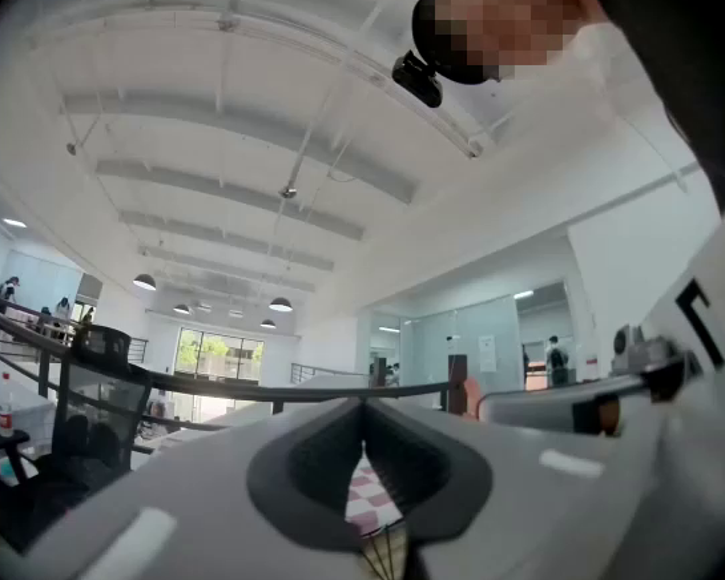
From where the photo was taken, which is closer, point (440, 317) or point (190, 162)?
point (190, 162)

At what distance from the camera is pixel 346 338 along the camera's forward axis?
13.902 feet

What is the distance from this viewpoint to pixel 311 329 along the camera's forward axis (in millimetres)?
5584

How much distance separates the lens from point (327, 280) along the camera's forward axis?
5416mm

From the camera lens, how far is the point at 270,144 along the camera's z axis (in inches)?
77.01

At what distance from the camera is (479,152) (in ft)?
6.043

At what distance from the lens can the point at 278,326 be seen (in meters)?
5.825

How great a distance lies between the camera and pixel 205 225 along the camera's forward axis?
3.575 metres

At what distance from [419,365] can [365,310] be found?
72.63 inches

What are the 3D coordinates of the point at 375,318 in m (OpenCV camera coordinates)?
(0.322, 0.687, 4.765)

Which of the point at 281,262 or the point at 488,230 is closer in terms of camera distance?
the point at 488,230

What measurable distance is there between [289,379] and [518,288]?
597.5 centimetres

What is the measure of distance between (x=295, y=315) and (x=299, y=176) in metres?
4.528

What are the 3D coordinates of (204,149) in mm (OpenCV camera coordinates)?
(-2183, -1995, 2036)

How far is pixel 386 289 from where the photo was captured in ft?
10.615

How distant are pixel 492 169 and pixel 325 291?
4510 millimetres

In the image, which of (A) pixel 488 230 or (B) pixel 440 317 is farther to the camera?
(B) pixel 440 317

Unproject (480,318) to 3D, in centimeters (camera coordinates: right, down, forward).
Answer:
(226.7, 53.2, 351.6)

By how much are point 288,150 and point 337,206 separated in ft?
4.627

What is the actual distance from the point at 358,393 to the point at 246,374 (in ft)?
17.555

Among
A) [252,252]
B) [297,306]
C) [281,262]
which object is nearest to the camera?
[252,252]

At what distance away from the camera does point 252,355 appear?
5.139 meters

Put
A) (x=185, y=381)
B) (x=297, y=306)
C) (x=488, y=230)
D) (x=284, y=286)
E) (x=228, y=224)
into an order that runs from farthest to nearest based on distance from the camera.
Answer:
1. (x=297, y=306)
2. (x=284, y=286)
3. (x=228, y=224)
4. (x=488, y=230)
5. (x=185, y=381)
